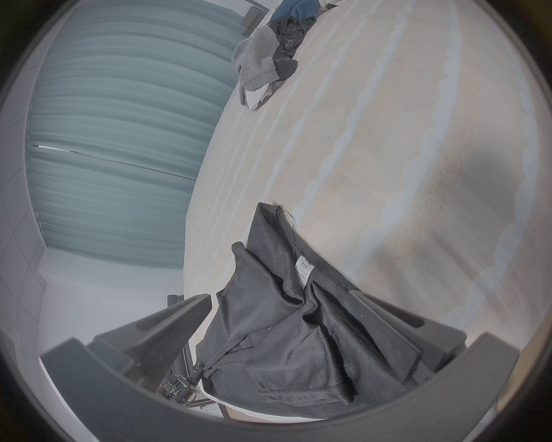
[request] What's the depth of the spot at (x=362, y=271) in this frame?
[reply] Approximately 9.5cm.
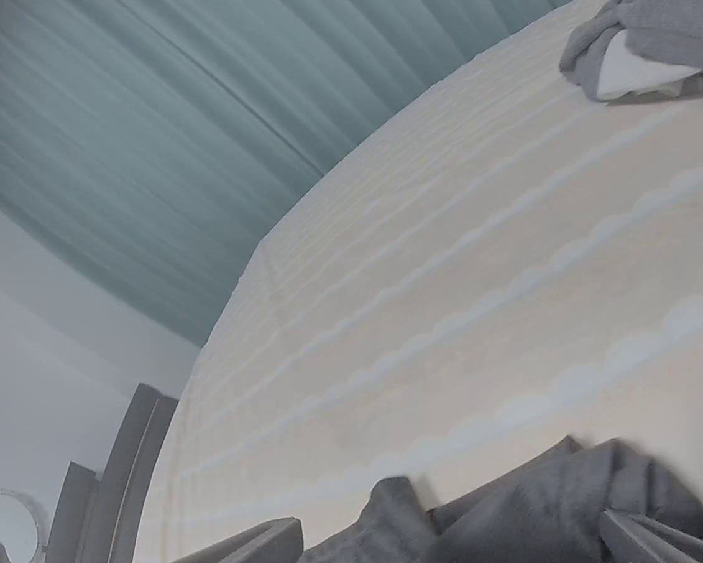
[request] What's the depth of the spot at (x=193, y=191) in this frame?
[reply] Approximately 166.4cm.
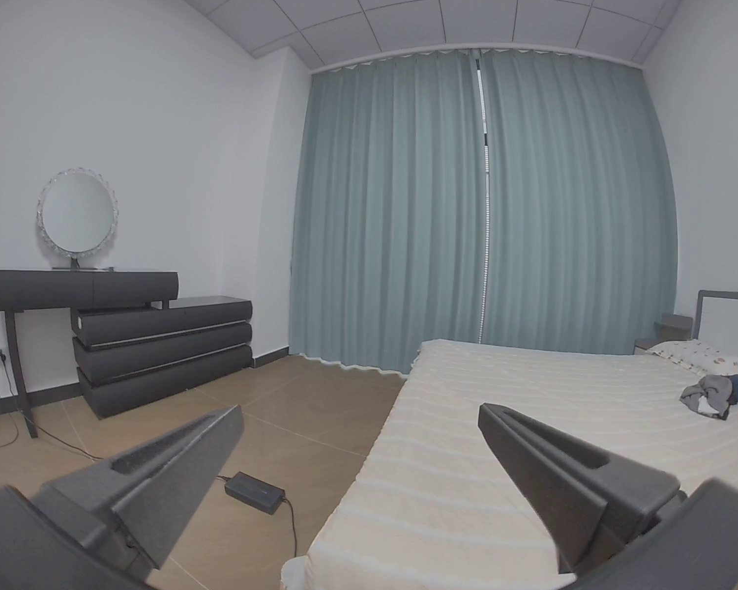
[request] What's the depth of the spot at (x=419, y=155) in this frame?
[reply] Approximately 184.8cm.
